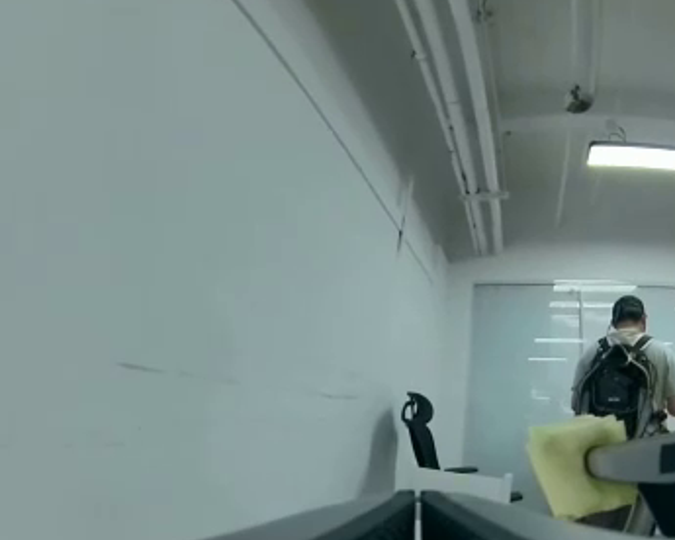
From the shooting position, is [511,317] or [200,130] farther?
[511,317]

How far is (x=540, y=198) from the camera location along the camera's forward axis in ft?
9.619

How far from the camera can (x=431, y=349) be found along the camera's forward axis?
2413 mm

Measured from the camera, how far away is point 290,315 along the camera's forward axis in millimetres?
1048

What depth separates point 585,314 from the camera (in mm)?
2159

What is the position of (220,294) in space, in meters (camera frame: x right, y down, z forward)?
(-0.324, 0.058, 0.832)

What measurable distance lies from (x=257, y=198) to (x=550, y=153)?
3.035 meters

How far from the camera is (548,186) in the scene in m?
2.923

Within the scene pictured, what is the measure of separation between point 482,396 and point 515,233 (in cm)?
183.1

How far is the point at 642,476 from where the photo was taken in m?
0.083

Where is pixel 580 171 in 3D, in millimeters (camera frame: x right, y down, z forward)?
(2450, -1226, 2502)

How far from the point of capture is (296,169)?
3.794 ft

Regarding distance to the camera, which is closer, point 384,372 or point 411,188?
point 384,372

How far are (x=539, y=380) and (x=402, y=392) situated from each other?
1.473m

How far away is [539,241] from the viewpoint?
2.730m

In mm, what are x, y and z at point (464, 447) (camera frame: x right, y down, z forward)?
(1118, 1613, 2190)

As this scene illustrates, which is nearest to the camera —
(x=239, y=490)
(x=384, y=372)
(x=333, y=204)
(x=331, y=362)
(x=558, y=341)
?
(x=239, y=490)

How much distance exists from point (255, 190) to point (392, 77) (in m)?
1.724

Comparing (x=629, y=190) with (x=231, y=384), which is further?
(x=629, y=190)

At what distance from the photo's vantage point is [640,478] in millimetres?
83

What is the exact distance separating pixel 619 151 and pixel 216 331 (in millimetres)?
2567

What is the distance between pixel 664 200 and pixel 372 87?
341.8cm

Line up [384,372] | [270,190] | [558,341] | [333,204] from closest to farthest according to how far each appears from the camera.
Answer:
[270,190] < [333,204] < [384,372] < [558,341]
